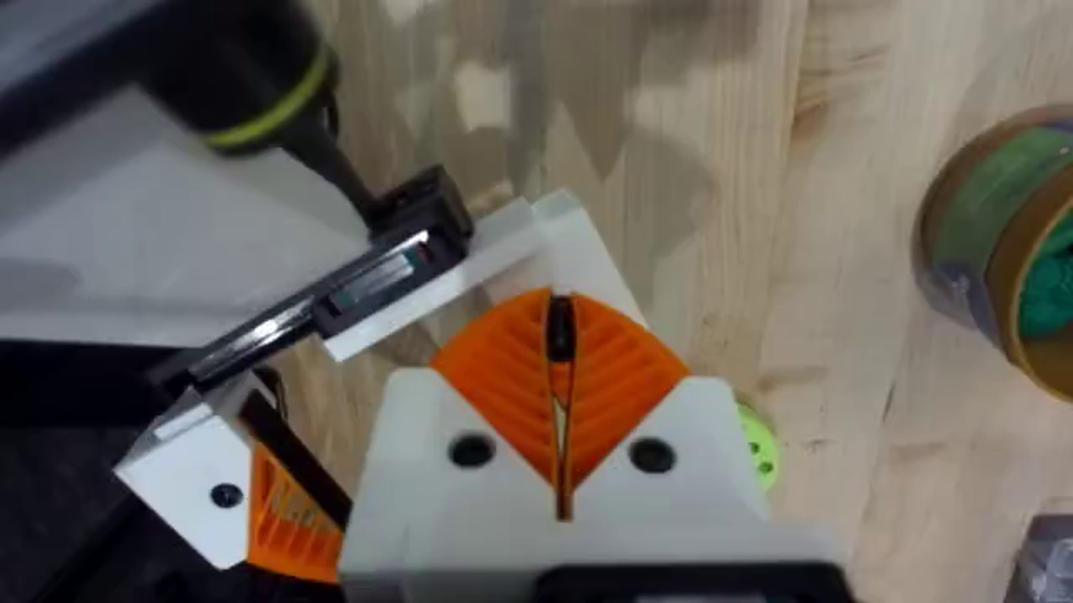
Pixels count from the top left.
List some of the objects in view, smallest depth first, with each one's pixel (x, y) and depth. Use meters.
brown cylindrical container: [988, 213]; 0.293 m
lime green plastic disc: [763, 444]; 0.402 m

